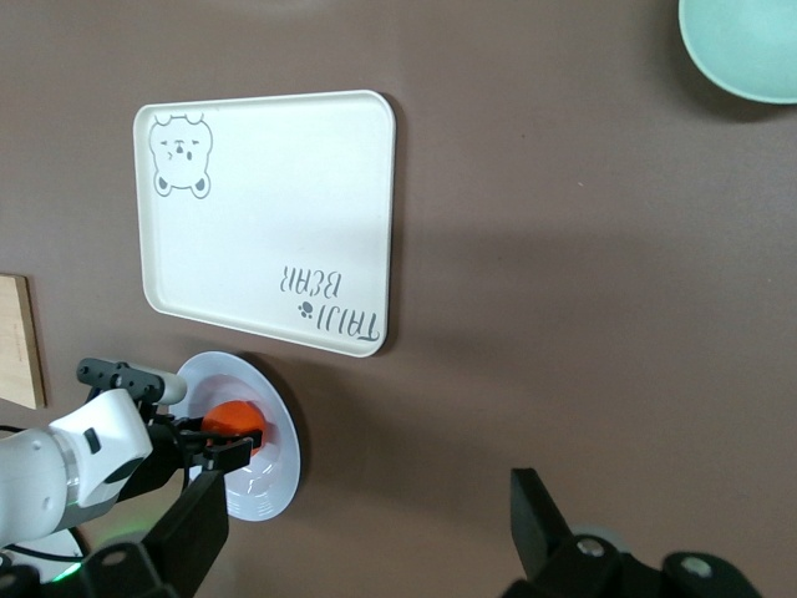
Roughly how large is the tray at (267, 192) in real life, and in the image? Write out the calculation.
True size ≈ 26.8 cm
Edge pixels: (264, 97), (264, 335)
Size in the image = 335 - 97 = 238 px
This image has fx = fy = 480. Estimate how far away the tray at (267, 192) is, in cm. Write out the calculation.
Distance = focal length * true size / size in the image = 480 * 26.8 / 238 = 54.1 cm
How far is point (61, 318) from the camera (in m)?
0.787
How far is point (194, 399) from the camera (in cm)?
61.8
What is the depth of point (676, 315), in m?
0.374
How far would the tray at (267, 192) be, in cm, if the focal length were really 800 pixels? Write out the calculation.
Distance = focal length * true size / size in the image = 800 * 26.8 / 238 = 90.1 cm
